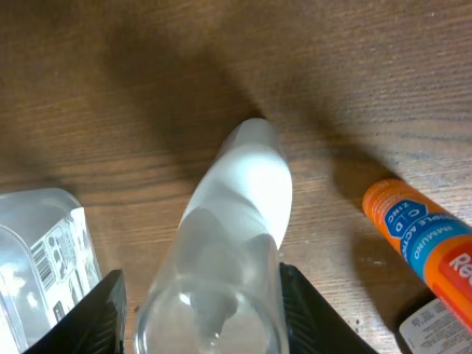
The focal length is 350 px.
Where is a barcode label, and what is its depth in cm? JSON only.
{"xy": [46, 275], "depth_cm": 16.7}
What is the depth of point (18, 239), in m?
0.157
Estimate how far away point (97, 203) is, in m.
0.222
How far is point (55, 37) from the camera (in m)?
0.200
